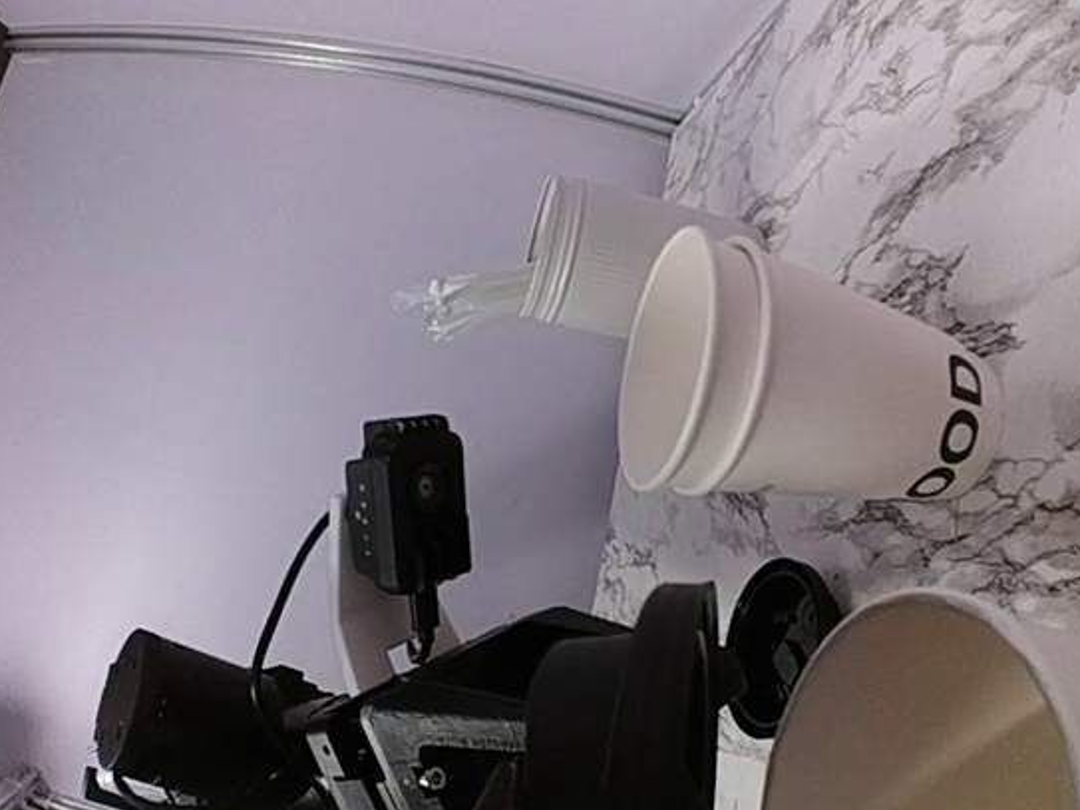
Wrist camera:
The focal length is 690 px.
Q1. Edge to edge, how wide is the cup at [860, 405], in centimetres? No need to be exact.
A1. I'd estimate 7 centimetres.

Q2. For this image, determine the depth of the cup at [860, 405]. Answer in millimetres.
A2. 198 millimetres, roughly.

